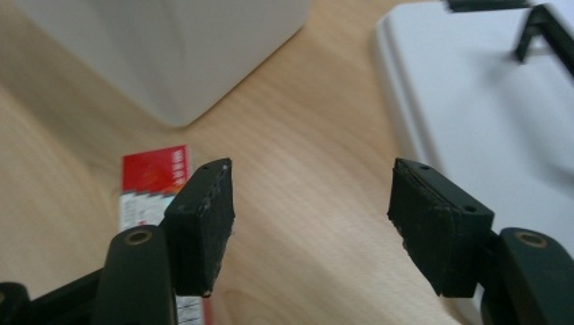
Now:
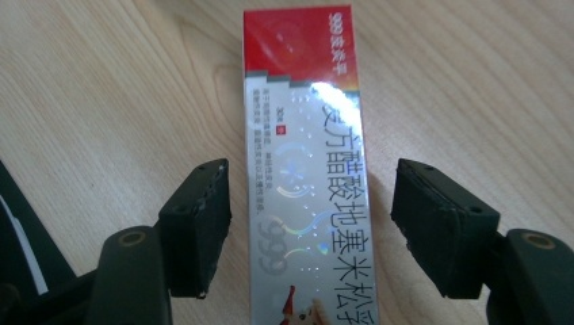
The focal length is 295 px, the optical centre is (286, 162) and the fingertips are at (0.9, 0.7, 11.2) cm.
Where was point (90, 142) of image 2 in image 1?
[11, 259]
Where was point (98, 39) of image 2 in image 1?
[29, 183]
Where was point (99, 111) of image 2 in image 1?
[23, 233]
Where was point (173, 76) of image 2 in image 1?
[82, 200]
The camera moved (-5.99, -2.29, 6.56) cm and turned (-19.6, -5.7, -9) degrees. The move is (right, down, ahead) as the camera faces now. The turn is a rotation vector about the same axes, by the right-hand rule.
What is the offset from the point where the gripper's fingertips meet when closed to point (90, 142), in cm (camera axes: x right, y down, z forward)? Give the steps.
Match in image 1: (11, 259)
Lens distortion: small
Without the rotation = (11, 259) rotated by (19.6, 5.7, 9) degrees = (64, 115)
Shift in y = 115 - 142 = -27 px
Pixels from centre = 115 - 162 = -47 px
Depth = (focal length × move down - pixels from centre × move ahead) / shift = (295 × (-2.29) - (-47) × 6.56) / (-27) = (-675.55 - (-308.32)) / (-27) = -367.23 / (-27) = 13.6 cm
Right of the camera = (x - centre x) × depth / focal length = (90 - 286) × 13.6 / 295 = -9.0 cm
Down from the camera = (y - centre y) × depth / focal length = (142 - 162) × 13.6 / 295 = -0.9 cm
From the fingertips = (right, down, depth) - fingertips = (-9.0, -0.9, 13.6) - (0.9, 0.7, 11.2) = (-9.9, -1.6, 2.4) cm
Would the fingertips close on that exact spot? no
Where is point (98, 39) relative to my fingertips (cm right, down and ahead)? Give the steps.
Match in image 1: (29, 183)
Lens distortion: small
Without the rotation = (29, 183) rotated by (19.6, 5.7, 9) degrees = (72, 44)
Shift in x = 72 - 98 = -26 px
Pixels from centre = 72 - 286 = -214 px
Depth = (focal length × move right - pixels from centre × move ahead) / shift = (295 × (-5.99) - (-214) × 6.56) / (-26) = (-1767.05 - (-1403.84)) / (-26) = -363.21 / (-26) = 14.0 cm
Right of the camera = (x - centre x) × depth / focal length = (98 - 286) × 14.0 / 295 = -8.9 cm
Down from the camera = (y - centre y) × depth / focal length = (39 - 162) × 14.0 / 295 = -5.8 cm
From the fingertips = (right, down, depth) - fingertips = (-8.9, -5.8, 14.0) - (0.9, 0.7, 11.2) = (-9.8, -6.5, 2.8) cm
Would the fingertips close on that exact spot? no
